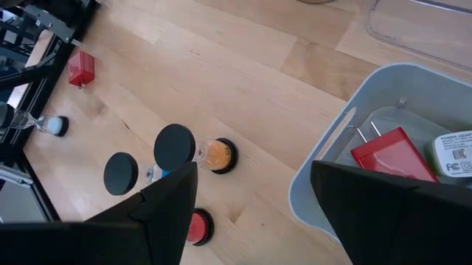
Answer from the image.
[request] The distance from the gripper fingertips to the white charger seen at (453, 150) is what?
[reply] 6.4 in
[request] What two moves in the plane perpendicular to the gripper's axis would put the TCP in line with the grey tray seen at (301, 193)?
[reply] 1.7 in to the right and 2.4 in down
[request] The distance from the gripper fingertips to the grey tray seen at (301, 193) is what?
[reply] 4.1 in
